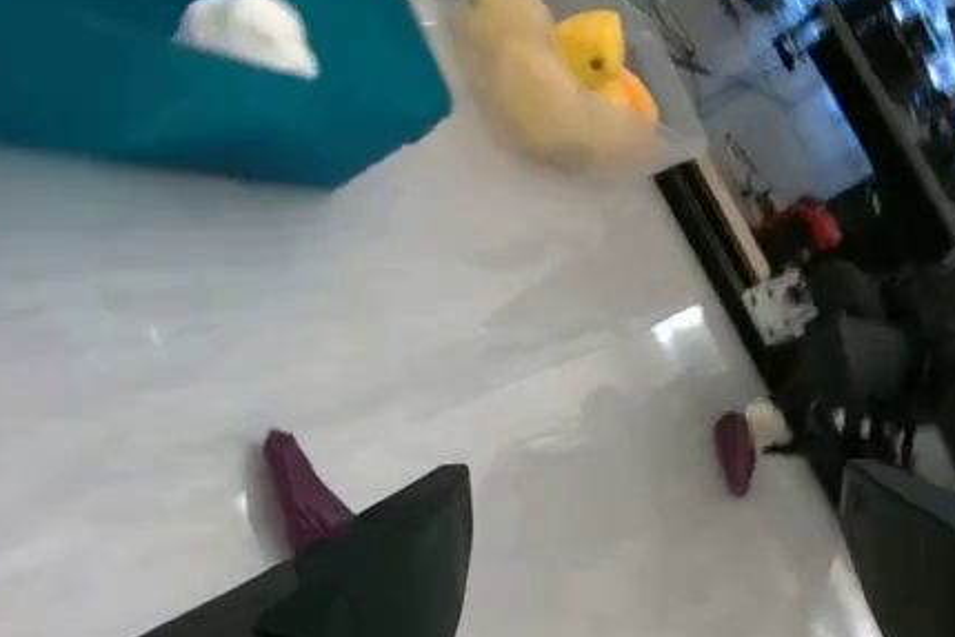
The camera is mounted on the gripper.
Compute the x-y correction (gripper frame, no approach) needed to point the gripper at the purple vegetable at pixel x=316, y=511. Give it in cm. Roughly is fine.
10 cm left, 7 cm down

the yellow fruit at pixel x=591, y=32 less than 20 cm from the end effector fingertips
Nope

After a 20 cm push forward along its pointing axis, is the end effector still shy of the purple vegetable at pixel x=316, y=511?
Nope

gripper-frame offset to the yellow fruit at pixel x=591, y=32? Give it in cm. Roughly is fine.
1 cm left, 10 cm up, 40 cm forward

